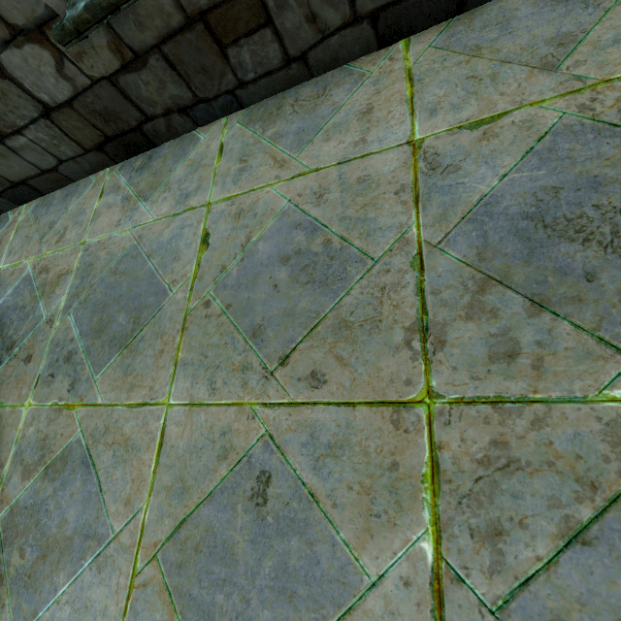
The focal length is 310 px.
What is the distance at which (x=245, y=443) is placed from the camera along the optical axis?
133cm

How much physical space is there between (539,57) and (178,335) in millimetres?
2157

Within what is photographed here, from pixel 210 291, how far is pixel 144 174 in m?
1.36

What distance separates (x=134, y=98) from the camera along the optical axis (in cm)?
207

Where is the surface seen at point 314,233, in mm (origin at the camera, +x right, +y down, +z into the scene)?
(22, -384, 1545)

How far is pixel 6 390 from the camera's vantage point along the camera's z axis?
2164mm

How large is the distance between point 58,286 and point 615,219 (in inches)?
126

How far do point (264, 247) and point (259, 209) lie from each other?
0.88 feet

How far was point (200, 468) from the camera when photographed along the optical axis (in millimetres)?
1374

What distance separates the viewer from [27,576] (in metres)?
1.56

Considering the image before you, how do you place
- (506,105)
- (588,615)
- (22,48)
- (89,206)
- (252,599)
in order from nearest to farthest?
(588,615), (252,599), (506,105), (22,48), (89,206)

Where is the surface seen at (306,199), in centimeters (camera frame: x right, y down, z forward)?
(-2, -59, 164)

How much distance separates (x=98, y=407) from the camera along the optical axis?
69.0 inches

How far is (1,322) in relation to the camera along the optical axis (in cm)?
250

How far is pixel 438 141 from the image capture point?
1436 millimetres

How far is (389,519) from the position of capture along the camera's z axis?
104 centimetres

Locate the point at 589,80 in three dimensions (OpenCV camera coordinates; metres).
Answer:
(1.12, -0.93, 1.25)

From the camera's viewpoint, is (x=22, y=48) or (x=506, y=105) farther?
(x=22, y=48)

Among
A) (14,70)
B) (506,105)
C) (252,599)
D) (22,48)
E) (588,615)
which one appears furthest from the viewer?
(14,70)

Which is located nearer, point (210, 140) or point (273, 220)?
point (273, 220)

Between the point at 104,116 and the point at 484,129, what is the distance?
8.02 feet

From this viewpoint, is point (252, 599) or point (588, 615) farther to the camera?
point (252, 599)

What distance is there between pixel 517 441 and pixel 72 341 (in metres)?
2.48
